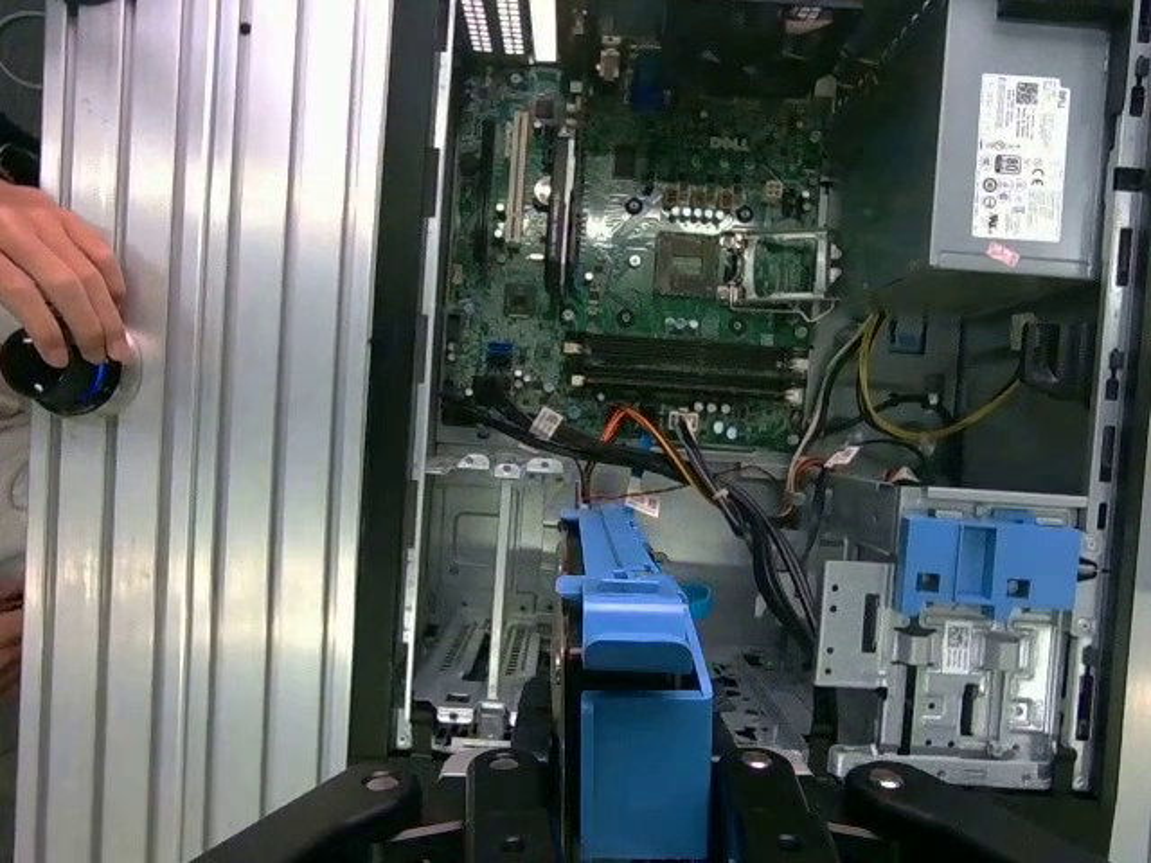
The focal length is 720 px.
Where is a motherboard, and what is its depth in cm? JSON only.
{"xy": [684, 270], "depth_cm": 47.6}
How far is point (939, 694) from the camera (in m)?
0.340
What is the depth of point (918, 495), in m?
0.336
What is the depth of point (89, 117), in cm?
49.4
